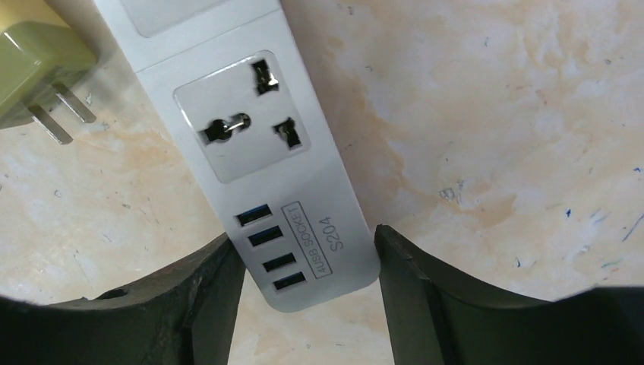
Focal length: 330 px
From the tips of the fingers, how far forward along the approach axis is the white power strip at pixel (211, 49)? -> Approx. 12 mm
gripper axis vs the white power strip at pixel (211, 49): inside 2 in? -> Nope
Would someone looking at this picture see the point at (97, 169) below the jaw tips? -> Nope
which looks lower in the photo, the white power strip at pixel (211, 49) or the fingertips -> The fingertips
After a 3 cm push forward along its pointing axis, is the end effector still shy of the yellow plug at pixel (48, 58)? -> Nope
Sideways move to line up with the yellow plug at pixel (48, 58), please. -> 79 mm left
